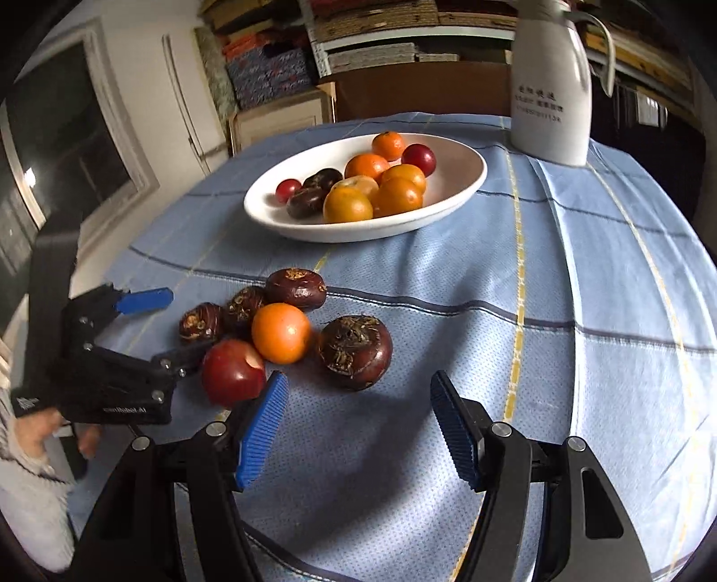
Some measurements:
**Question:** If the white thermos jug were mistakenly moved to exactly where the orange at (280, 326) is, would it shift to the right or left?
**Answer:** left

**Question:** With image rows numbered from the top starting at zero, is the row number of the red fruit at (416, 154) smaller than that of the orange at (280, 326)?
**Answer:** yes

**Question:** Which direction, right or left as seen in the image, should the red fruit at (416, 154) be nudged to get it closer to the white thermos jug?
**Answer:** right

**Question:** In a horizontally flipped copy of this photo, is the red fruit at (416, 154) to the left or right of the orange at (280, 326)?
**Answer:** left

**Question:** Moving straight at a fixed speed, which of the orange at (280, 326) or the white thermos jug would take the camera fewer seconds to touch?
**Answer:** the orange

